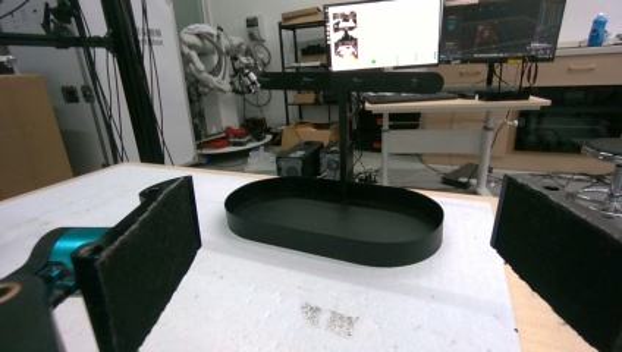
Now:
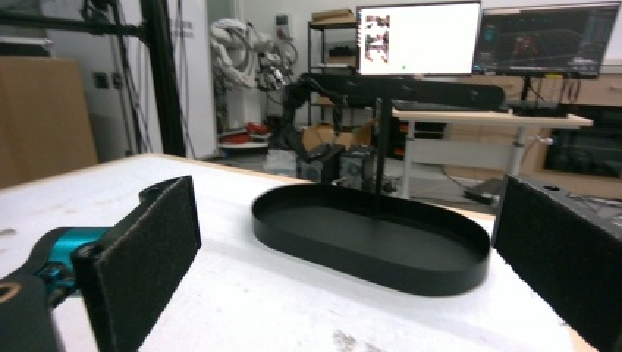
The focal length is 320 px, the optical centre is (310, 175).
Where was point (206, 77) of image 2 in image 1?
[179, 84]
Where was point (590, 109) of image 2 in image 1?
[552, 90]
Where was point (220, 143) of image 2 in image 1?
[199, 149]
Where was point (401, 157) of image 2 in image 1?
[379, 149]
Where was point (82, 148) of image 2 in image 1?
[56, 164]
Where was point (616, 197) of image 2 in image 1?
[583, 171]
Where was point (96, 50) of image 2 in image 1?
[62, 64]
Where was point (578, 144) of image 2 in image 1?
[545, 124]
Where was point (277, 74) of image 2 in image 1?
[252, 76]
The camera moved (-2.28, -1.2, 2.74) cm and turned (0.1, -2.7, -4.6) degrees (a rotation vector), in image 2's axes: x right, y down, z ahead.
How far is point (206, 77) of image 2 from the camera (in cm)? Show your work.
Same point in image 1: (179, 84)
Lens distortion: small
Corrected for the turn = (179, 84) rotated by (-0.1, 2.7, 4.6) degrees = (204, 77)
Disparity in x = 204 - 206 = -2 px, too small to triangulate
Depth by eye: about 245.1 cm
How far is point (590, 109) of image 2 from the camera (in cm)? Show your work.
Same point in image 1: (552, 90)
Lens distortion: small
Corrected for the turn = (552, 90) rotated by (-0.1, 2.7, 4.6) degrees = (583, 108)
Disparity in x = 583 - 590 = -7 px, too small to triangulate
Depth by eye: about 204.8 cm
